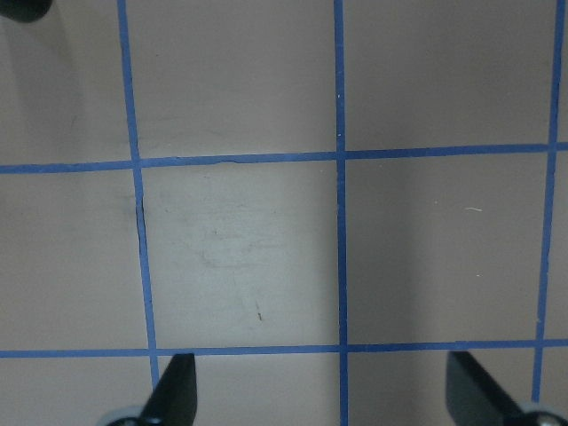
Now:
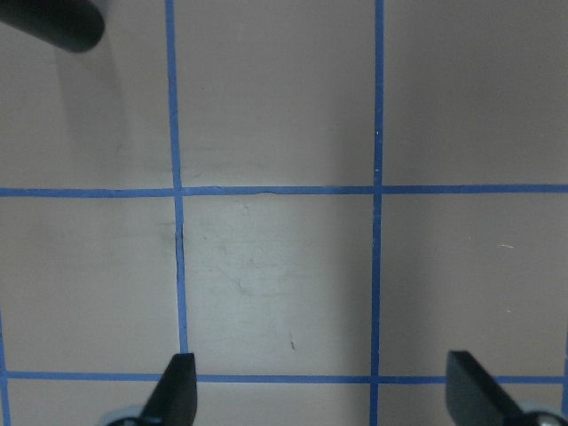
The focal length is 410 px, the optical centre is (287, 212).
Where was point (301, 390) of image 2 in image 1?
[270, 361]
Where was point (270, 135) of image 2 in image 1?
[228, 102]
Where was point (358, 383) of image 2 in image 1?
[327, 352]
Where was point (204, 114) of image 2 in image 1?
[159, 82]
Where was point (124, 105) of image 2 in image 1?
[77, 75]
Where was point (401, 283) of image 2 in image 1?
[368, 250]
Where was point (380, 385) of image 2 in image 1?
[349, 354]
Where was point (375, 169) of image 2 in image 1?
[338, 134]
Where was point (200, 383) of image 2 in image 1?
[168, 358]
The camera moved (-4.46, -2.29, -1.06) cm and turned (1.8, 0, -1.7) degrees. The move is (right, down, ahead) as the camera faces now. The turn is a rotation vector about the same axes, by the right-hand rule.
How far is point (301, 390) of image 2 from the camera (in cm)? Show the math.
Match in image 1: (270, 361)
Lens distortion: small
Corrected for the turn = (270, 361) rotated by (-1.8, 0, 1.7) degrees = (265, 375)
Disparity in x = 265 - 301 = -36 px
Pixels from centre = 265 - 287 = -22 px
Depth = (focal length × move right - pixels from centre × move ahead) / disparity = (410 × (-4.46) - (-22) × (-1.06)) / (-36) = (-1828.6 - 23.32) / (-36) = -1851.92 / (-36) = 51.4 cm
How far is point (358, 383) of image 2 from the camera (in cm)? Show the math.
Match in image 1: (327, 352)
Lens distortion: small
Corrected for the turn = (327, 352) rotated by (-1.8, 0, 1.7) degrees = (323, 368)
Disparity in x = 323 - 358 = -35 px
Pixels from centre = 323 - 287 = 36 px
Depth = (focal length × move right - pixels from centre × move ahead) / disparity = (410 × (-4.46) - 36 × (-1.06)) / (-35) = (-1828.6 - (-38.16)) / (-35) = -1790.44 / (-35) = 51.2 cm
